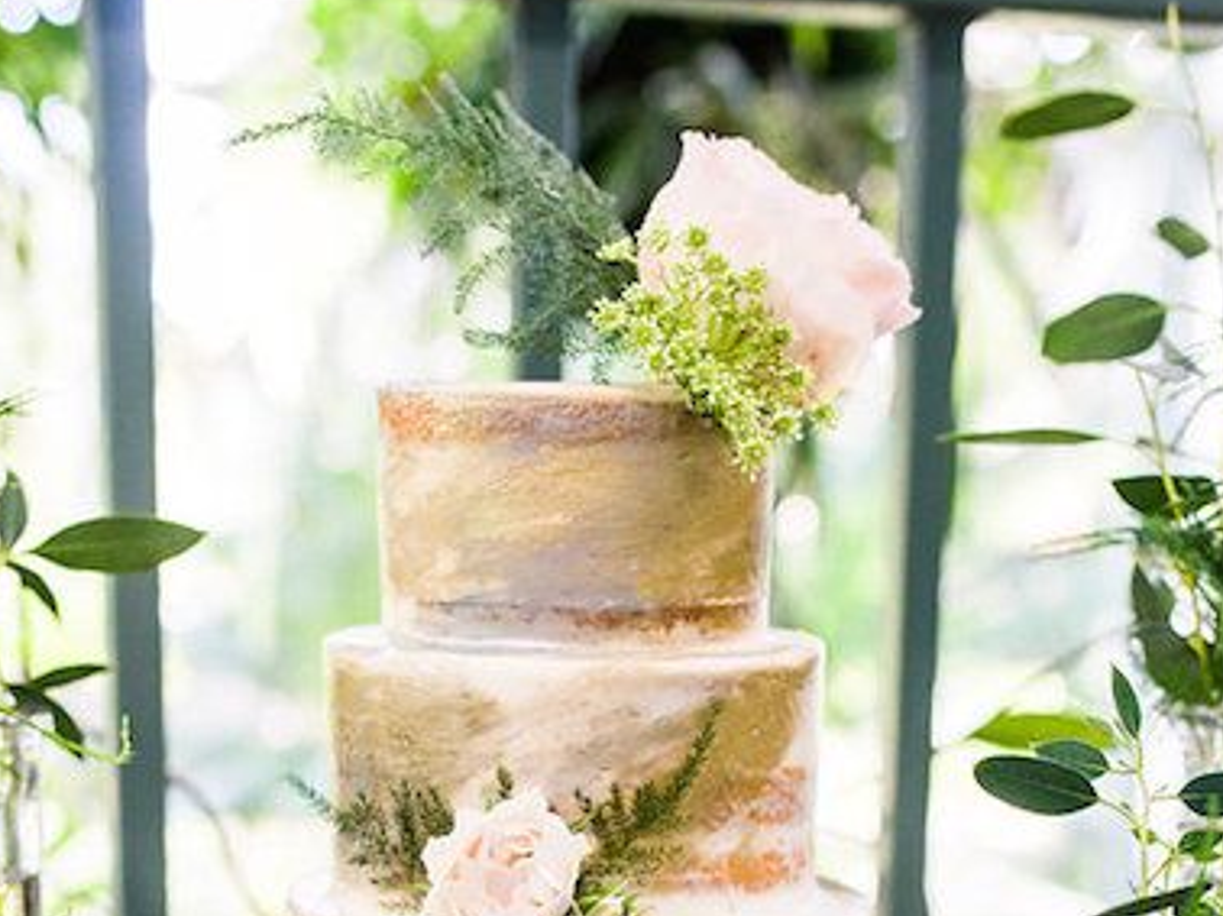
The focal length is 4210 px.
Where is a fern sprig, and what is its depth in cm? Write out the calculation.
Pixel: (483, 199)
Edges: (328, 95), (606, 289)
Size in the image = √((606 - 328)² + (289 - 95)²) = 339 px
Real size ≈ 9.9 cm
Distance from the camera = focal length · real size / size in the image = 4210 · 9.9 / 339 = 122.9 cm
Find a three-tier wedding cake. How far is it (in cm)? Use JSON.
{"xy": [583, 911], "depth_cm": 119.3}
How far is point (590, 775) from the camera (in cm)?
121.7
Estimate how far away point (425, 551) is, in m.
1.237
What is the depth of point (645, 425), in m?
1.208
